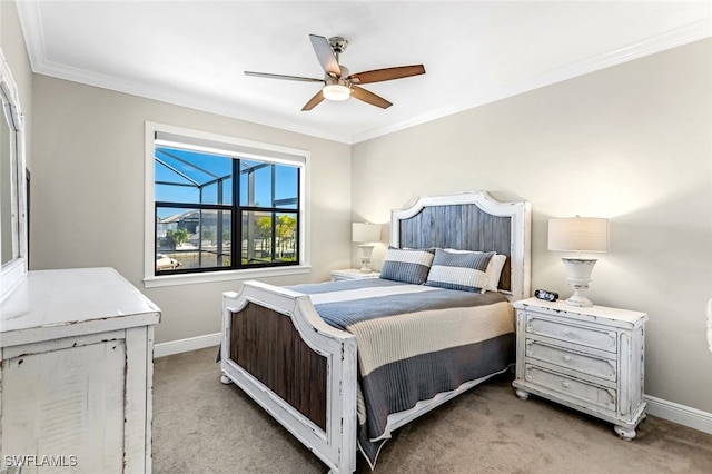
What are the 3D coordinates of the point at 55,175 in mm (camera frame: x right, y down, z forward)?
(-2473, -507, 2844)

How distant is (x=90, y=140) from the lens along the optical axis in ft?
9.88

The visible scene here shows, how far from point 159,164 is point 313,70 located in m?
1.89

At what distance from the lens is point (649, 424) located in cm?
227

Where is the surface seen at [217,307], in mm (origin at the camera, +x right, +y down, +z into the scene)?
(-1504, 767, 3758)

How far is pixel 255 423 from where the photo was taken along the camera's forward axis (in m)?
2.21

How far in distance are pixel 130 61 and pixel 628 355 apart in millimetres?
4093

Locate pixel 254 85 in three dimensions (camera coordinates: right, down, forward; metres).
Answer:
(-0.93, -1.39, 3.16)

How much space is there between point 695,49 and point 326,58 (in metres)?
2.40

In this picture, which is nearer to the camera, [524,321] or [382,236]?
[524,321]

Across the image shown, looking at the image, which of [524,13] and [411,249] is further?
[411,249]

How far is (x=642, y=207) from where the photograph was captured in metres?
2.45

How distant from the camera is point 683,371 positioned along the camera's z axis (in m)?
2.29

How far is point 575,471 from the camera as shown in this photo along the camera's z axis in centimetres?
179

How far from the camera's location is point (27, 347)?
0.68m

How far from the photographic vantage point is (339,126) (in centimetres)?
440

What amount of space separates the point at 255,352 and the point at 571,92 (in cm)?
317

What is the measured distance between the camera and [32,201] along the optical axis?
9.00 feet

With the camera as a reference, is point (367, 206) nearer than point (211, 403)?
No

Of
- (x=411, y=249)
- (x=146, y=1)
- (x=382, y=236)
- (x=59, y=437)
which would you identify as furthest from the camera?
(x=382, y=236)

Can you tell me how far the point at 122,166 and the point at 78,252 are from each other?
84 centimetres

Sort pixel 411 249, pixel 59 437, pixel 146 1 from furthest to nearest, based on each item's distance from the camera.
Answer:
pixel 411 249 > pixel 146 1 > pixel 59 437

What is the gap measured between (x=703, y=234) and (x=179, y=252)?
4335 mm
